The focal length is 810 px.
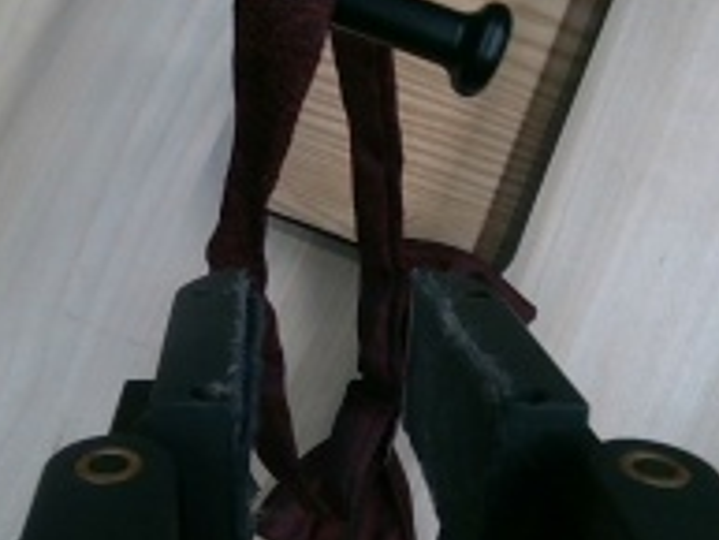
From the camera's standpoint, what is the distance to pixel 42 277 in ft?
0.96

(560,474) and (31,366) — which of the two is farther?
(31,366)

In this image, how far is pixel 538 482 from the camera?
0.259 feet

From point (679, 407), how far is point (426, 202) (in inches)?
4.57

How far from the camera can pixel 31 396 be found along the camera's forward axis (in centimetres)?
28.6

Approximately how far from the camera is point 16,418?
11.19 inches

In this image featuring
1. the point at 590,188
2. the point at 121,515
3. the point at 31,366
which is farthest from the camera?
the point at 590,188

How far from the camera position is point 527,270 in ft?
1.00

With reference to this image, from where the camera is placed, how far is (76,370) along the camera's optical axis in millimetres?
288

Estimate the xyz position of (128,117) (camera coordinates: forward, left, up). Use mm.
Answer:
(301, 88, 58)

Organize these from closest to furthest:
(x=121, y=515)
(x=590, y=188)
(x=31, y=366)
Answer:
(x=121, y=515) < (x=31, y=366) < (x=590, y=188)

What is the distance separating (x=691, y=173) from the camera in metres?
0.31

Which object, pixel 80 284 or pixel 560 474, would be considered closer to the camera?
pixel 560 474

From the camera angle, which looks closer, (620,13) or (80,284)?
(80,284)

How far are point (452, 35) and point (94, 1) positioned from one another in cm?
23.6

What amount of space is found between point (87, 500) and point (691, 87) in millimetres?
304

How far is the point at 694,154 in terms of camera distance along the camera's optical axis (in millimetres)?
315

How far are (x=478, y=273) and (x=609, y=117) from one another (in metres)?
0.09

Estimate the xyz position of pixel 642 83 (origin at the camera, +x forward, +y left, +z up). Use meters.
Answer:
(0.317, -0.104, 0.069)

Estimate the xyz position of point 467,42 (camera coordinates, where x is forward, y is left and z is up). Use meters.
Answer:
(0.114, -0.014, 0.031)

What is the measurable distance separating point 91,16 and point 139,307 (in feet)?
0.38

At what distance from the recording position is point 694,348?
1.002 ft
